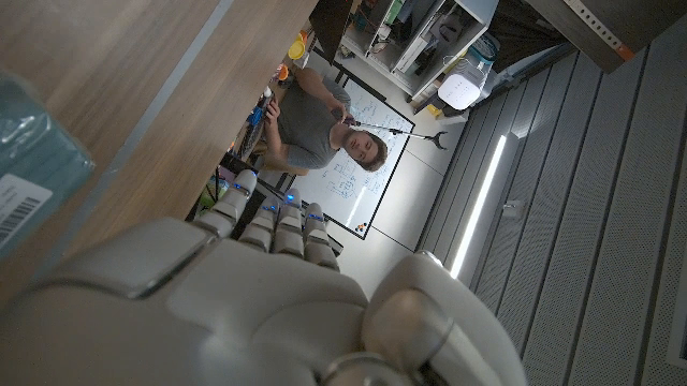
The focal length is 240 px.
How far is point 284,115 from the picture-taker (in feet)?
4.111
